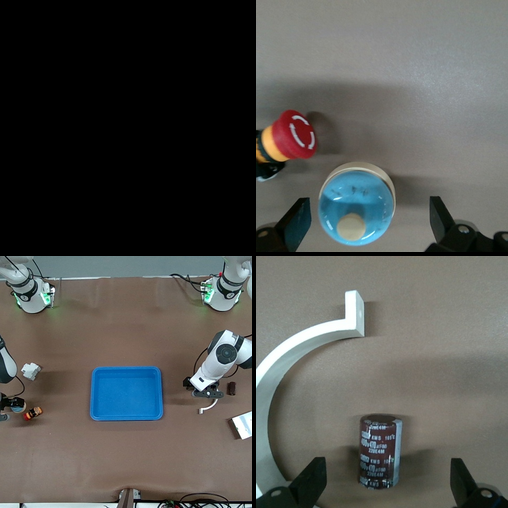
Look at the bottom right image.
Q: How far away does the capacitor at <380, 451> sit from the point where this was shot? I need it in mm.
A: About 141 mm.
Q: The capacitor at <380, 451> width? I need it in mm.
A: About 28 mm.
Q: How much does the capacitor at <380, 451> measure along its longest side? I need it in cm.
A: About 5.1 cm.
